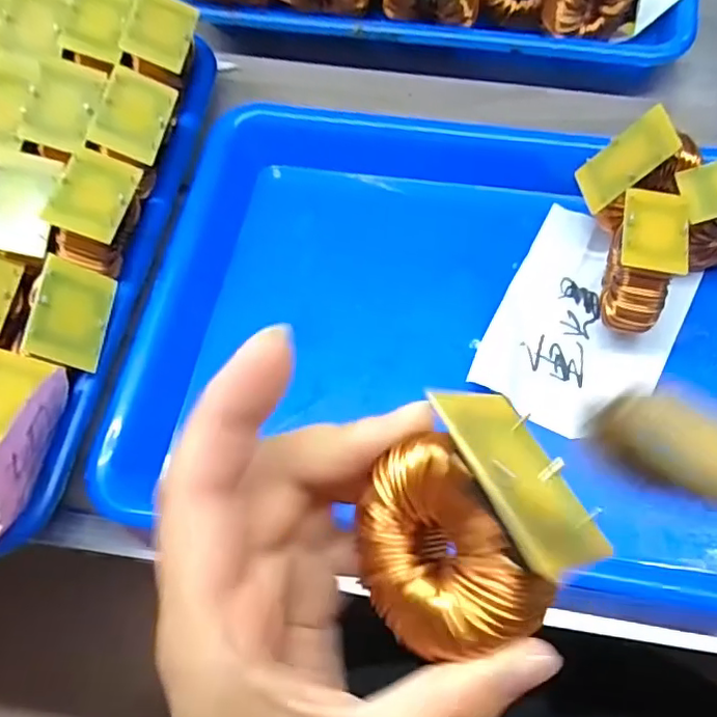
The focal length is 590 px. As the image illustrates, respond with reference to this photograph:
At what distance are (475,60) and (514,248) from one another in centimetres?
13.0

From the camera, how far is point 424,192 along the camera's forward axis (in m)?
0.383

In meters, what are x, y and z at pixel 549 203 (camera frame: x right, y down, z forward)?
(0.115, -0.089, 0.356)

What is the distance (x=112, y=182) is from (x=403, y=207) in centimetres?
15.2

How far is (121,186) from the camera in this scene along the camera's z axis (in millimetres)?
343

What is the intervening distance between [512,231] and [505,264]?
0.075ft

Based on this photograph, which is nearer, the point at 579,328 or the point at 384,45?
the point at 579,328

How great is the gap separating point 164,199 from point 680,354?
0.973ft

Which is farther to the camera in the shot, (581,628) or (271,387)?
(581,628)

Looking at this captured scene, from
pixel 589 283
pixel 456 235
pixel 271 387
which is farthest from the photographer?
pixel 456 235

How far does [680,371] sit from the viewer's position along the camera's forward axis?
292 mm

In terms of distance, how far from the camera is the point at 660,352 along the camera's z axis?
30.0 cm

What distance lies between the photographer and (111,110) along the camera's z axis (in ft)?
1.178

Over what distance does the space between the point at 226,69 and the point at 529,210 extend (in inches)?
8.92

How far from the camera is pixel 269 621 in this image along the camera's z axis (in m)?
0.140

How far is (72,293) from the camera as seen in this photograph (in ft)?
1.058

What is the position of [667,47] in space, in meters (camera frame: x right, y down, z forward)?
(0.188, -0.183, 0.366)

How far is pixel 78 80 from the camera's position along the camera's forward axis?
14.81 inches

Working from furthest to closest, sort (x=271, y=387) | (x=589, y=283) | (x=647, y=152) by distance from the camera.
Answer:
(x=589, y=283), (x=647, y=152), (x=271, y=387)

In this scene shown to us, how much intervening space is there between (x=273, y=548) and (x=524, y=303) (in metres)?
0.218

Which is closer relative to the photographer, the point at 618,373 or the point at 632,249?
the point at 632,249

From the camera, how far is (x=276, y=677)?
0.435ft

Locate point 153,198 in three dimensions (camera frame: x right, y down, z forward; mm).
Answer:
(-107, -82, 376)
